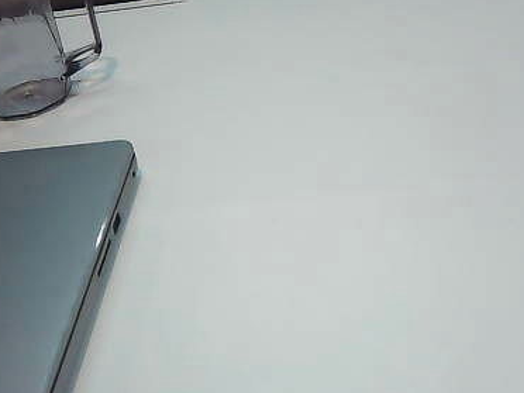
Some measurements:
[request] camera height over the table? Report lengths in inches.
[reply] 8.0 inches.
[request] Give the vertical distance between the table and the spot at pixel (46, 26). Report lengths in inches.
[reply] 2.2 inches.
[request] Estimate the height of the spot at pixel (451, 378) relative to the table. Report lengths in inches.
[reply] 0.0 inches.
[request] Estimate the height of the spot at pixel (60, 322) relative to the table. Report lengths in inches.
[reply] 0.8 inches.
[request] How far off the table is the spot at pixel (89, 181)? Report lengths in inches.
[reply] 0.8 inches.
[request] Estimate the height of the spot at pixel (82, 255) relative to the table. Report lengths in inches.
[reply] 0.8 inches.
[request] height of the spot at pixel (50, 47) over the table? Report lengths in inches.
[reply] 1.6 inches.
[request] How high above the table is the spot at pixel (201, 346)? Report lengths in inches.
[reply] 0.0 inches.
